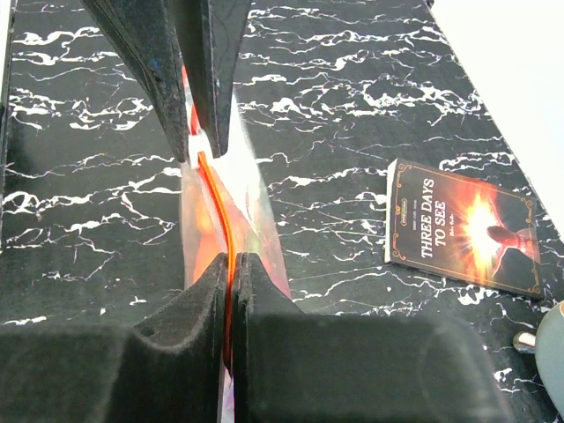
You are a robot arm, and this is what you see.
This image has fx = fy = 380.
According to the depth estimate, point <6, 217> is 0.383 m from the camera.
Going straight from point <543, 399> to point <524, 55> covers 0.484 m.
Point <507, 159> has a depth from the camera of 0.604 m.
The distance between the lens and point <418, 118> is 0.599 m.
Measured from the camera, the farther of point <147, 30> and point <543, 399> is point <543, 399>.
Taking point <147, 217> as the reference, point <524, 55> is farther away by 0.185 m.
